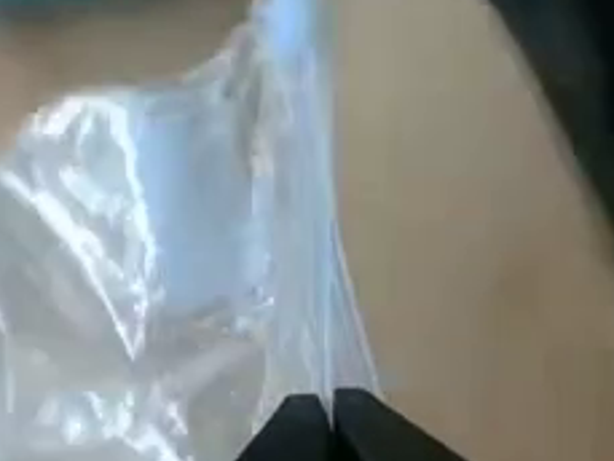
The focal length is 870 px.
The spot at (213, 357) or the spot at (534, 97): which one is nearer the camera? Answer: the spot at (213, 357)
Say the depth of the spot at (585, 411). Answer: roughly 175 mm
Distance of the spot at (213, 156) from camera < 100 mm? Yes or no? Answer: no
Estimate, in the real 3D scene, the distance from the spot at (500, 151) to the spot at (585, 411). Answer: roughly 71 mm
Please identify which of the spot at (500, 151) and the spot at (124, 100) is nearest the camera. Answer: the spot at (500, 151)
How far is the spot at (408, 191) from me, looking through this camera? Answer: roughly 217 mm
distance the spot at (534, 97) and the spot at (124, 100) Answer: roughly 114 mm
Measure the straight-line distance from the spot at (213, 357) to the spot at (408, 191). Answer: roughly 64 mm
